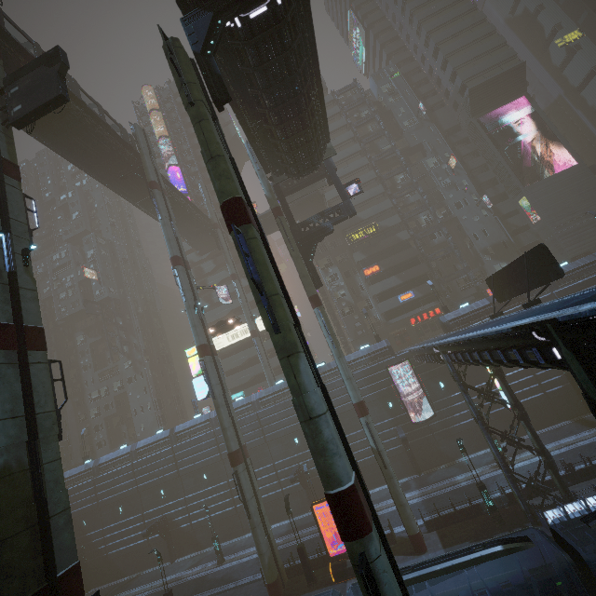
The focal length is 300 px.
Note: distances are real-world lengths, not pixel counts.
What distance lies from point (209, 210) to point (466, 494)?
1808 inches

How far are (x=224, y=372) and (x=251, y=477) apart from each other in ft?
93.5

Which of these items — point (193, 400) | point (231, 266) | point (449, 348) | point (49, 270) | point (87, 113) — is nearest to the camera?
point (449, 348)

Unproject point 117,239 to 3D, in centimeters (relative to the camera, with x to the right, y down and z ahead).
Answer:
(-3991, -1289, 6600)

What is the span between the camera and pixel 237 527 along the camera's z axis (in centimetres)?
3441

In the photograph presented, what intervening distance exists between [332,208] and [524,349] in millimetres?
19933

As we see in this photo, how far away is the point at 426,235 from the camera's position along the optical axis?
4697 cm

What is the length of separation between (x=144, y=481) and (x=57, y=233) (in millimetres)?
60340

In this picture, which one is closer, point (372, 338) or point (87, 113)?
point (87, 113)

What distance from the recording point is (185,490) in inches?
1437

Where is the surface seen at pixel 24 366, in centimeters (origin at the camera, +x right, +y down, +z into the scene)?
(-1050, 263, 1145)

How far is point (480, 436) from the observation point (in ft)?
102

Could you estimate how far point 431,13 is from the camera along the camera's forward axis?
51812 mm

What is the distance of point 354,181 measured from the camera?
2789cm

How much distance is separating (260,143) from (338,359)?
56.2 ft

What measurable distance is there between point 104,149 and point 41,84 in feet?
54.0

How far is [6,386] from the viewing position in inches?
422

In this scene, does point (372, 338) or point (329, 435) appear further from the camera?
point (372, 338)

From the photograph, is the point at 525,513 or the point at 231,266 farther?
the point at 231,266

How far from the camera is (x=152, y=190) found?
30.0 metres

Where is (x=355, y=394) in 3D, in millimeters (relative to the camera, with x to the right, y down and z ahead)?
(4330, 7287, 22531)

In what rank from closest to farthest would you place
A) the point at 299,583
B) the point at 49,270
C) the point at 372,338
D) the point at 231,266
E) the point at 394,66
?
the point at 299,583
the point at 231,266
the point at 372,338
the point at 394,66
the point at 49,270

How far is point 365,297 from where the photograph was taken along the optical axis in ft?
161
